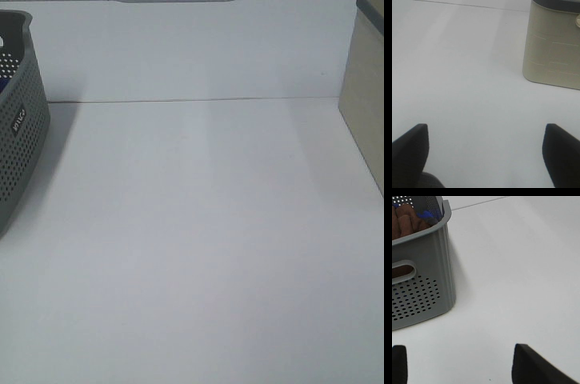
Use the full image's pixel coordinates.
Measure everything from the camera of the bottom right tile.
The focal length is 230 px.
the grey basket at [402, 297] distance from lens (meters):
0.373
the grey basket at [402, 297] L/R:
left
